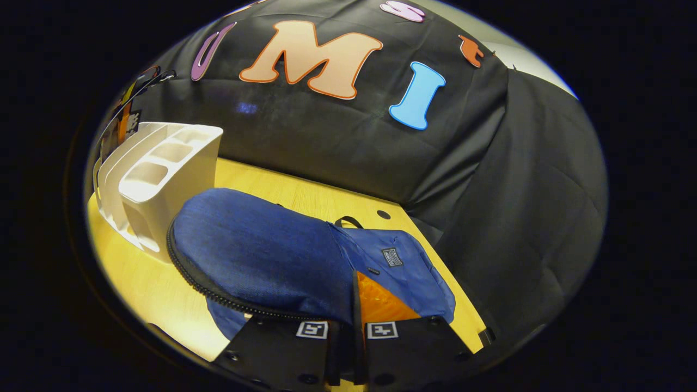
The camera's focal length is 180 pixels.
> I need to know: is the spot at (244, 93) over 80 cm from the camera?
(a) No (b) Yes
a
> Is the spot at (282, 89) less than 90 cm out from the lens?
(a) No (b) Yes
b
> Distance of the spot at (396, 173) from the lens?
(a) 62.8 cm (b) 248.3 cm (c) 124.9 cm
a
